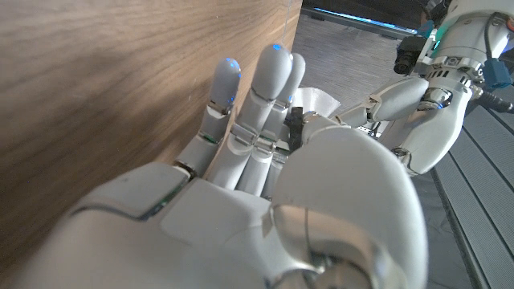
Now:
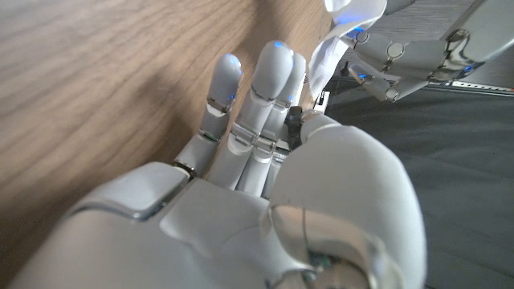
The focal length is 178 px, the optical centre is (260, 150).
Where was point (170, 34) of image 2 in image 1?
[100, 44]
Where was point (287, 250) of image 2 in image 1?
moved
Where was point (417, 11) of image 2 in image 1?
[353, 74]
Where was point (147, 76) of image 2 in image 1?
[58, 80]
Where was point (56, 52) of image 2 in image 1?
out of view
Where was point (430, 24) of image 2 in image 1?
[361, 86]
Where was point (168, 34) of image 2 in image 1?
[97, 42]
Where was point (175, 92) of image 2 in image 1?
[98, 103]
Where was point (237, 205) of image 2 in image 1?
moved
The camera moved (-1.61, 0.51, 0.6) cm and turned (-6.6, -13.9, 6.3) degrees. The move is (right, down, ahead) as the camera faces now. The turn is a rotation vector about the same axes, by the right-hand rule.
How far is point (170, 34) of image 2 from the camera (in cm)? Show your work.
In image 1: (100, 44)
Lens distortion: small, but non-square pixels can throw off triangulation
Estimated depth: about 10.6 cm
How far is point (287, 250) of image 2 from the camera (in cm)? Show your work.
In image 1: it moved, so can't triangulate
Estimated depth: about 5.8 cm
